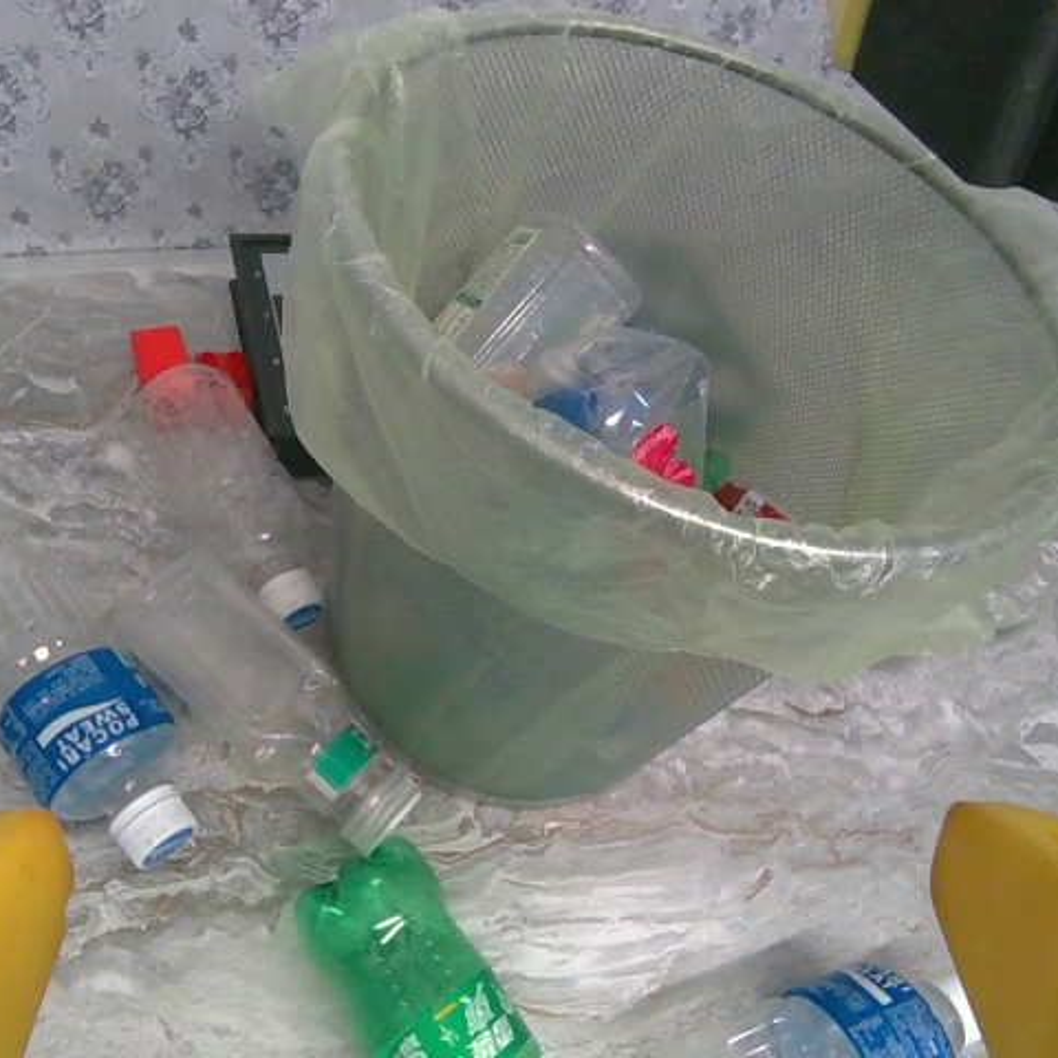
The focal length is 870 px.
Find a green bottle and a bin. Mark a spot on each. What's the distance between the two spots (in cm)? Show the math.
Green bottle: at (408, 959), depth ≈ 34.4 cm
Bin: at (497, 662), depth ≈ 31.3 cm
Difference across the image ≈ 12.9 cm
Depth difference = 34.4 - 31.3 = 3.1 cm
Total distance = √(difference across the image² + depth difference²) = √(12.9² + 3.1²) = 13.3 cm
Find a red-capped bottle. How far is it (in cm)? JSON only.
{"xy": [199, 441], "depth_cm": 47.2}
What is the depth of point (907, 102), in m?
0.151
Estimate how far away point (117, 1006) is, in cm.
35.9
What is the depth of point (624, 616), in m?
0.250
